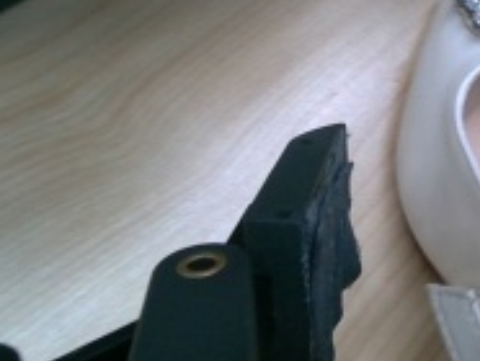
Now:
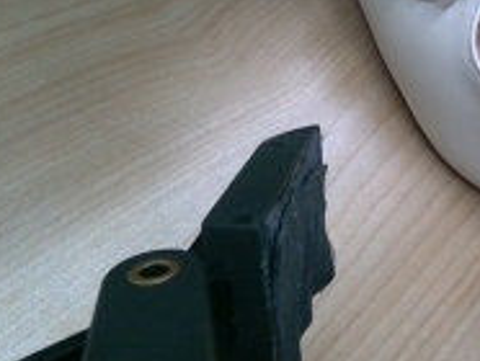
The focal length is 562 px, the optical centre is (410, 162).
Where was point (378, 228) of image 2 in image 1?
hidden
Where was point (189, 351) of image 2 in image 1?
on the gripper
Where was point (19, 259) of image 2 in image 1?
out of view
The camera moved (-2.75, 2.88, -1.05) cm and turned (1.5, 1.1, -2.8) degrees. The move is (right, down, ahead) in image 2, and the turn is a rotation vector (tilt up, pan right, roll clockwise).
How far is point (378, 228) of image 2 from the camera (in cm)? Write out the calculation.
Match in image 1: hidden, so can't triangulate
Depth by eye ≈ 17.6 cm
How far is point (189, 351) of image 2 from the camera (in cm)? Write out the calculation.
Match in image 1: it moves with the camera, so can't triangulate
Depth by eye ≈ 5.8 cm
